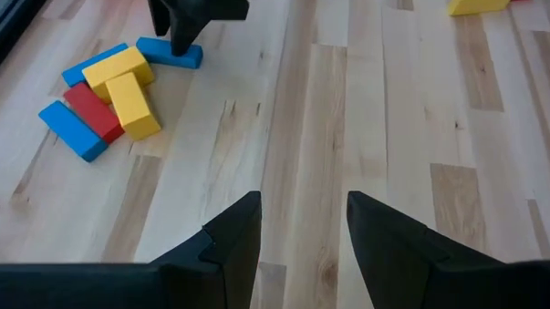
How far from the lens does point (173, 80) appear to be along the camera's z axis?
34.0 centimetres

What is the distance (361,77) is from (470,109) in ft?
0.407

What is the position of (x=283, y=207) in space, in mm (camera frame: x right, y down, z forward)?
(8, 49, 276)

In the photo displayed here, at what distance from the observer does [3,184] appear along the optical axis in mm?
284

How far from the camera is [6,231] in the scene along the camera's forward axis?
265mm

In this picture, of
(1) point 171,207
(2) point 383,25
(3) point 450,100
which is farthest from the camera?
(2) point 383,25

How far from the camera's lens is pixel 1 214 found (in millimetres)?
271

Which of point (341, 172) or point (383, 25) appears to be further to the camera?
point (383, 25)

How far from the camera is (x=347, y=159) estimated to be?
11.71 inches

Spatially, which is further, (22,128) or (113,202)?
(22,128)

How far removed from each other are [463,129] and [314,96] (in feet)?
0.539

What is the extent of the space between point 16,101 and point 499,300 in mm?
434

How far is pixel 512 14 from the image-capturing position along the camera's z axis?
392mm

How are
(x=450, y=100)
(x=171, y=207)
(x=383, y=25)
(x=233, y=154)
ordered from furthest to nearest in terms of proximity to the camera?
(x=383, y=25) > (x=450, y=100) > (x=233, y=154) > (x=171, y=207)

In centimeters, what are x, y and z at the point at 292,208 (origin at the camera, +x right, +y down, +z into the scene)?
(1.6, 5.0, 27.6)

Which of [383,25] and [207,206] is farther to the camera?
[383,25]

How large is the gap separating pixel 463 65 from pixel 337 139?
193 mm

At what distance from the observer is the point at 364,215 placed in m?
0.086

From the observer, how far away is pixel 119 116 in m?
0.285

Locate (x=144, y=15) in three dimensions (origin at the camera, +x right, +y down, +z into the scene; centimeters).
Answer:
(-17.1, -18.2, 38.5)

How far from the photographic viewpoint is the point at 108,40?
366 mm

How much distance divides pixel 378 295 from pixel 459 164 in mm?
266

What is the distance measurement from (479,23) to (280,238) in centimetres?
38.3
